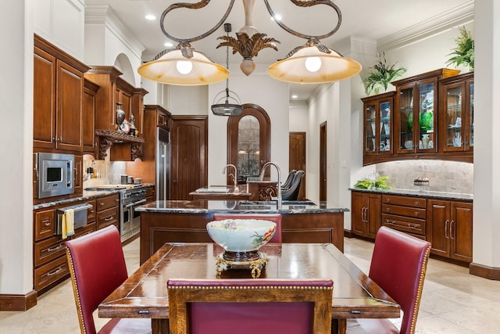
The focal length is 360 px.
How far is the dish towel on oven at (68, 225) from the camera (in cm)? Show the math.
Endpoints: (66, 209), (66, 238)
Real size: about 27.1 cm
Size in the image = 238 - 209 = 29 px
Depth = focal length * real size / size in the image = 360 * 27.1 / 29 = 336.4 cm
